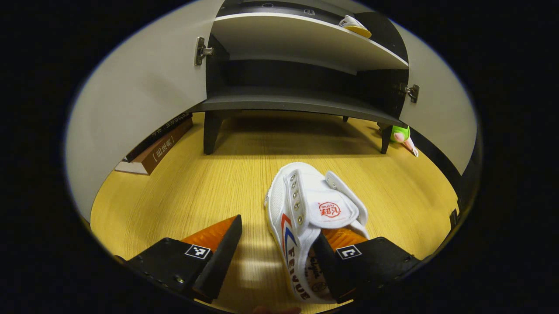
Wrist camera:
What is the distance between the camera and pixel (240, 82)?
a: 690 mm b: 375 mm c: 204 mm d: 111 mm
b
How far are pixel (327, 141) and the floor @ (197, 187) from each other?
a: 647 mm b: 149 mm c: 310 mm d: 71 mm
c
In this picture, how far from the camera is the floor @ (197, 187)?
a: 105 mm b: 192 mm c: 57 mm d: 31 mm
b
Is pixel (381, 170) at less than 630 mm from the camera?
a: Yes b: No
a
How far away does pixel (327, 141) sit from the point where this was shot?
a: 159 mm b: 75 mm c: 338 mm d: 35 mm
c
